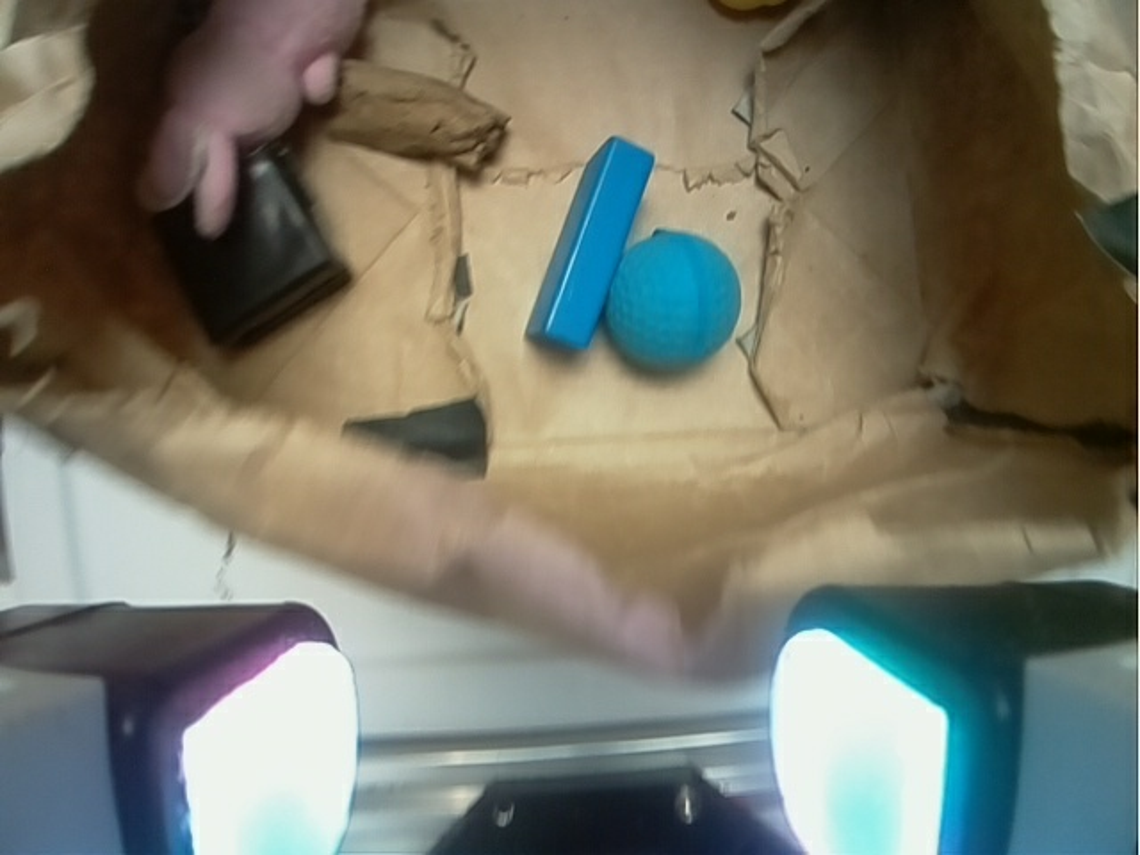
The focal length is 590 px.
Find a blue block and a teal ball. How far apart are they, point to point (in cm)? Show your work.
Blue block: pixel (588, 243), depth ≈ 16.8 cm
Teal ball: pixel (675, 300), depth ≈ 16.4 cm
Gap across the image ≈ 3.0 cm
Depth gap = 16.8 − 16.4 = 0.4 cm
Distance = √(gap across the image² + depth gap²) = √(3.0² + 0.4²) = 3.0 cm
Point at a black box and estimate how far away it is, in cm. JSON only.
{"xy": [252, 241], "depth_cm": 16.9}
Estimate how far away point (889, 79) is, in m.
0.19
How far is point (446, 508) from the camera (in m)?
0.08
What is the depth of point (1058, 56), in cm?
9.6
